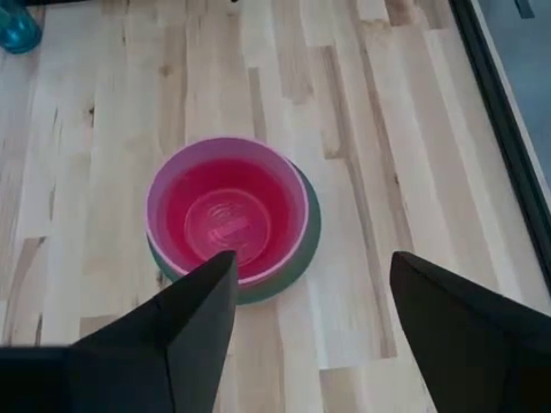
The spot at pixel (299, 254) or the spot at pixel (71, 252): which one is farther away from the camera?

the spot at pixel (71, 252)

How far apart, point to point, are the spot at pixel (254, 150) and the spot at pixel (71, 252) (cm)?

26.2 cm

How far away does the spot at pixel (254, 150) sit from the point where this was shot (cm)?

38.3 cm

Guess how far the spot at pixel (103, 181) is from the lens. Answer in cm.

48.4 cm

